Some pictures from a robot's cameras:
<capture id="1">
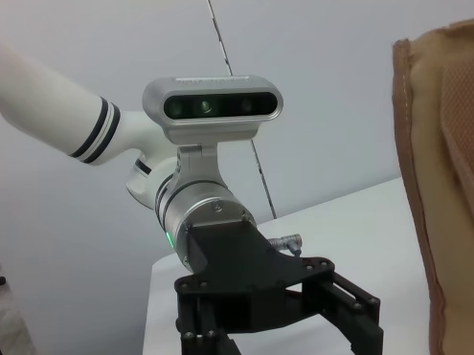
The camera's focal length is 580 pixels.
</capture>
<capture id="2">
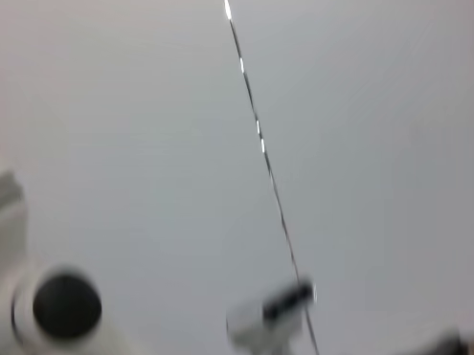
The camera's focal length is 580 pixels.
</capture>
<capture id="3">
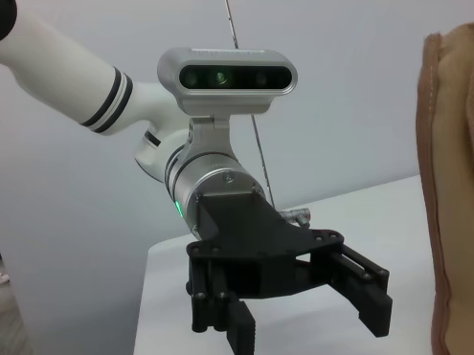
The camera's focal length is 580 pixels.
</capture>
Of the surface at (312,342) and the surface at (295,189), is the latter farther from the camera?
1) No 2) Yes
2

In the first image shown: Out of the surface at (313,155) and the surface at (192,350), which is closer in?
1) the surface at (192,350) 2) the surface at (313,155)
1

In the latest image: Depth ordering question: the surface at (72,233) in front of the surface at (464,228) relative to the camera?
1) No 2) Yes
1

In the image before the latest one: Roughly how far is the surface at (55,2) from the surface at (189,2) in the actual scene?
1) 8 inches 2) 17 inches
1

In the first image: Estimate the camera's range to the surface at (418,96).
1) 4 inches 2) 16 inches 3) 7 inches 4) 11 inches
4

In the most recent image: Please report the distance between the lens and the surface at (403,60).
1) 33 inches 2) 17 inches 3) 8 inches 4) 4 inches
1

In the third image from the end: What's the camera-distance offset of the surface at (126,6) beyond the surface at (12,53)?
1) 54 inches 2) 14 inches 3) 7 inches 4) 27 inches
2

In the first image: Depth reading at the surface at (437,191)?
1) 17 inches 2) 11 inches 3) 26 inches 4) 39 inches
2

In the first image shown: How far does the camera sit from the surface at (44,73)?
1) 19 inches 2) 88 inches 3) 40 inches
1

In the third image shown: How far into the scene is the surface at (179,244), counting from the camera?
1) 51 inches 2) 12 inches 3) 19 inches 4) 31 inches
4

